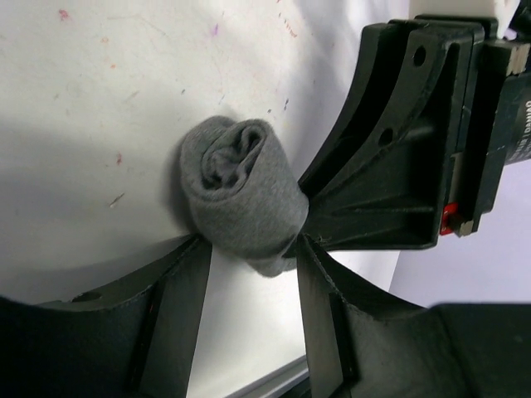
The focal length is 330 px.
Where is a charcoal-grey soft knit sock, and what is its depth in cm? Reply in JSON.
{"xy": [247, 202], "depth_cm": 12.6}
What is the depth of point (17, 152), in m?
0.09
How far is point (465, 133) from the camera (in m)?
0.13
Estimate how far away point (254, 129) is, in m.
0.13
